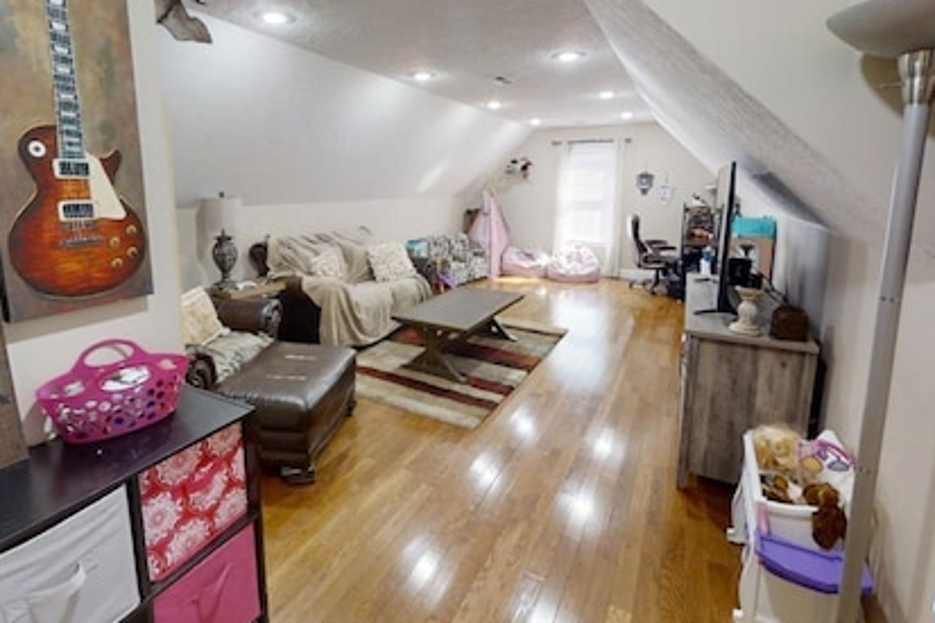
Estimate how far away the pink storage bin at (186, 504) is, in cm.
98.0
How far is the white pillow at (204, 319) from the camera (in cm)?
274.1
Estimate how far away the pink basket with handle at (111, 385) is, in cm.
95.6
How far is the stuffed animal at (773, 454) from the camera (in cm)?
168.3
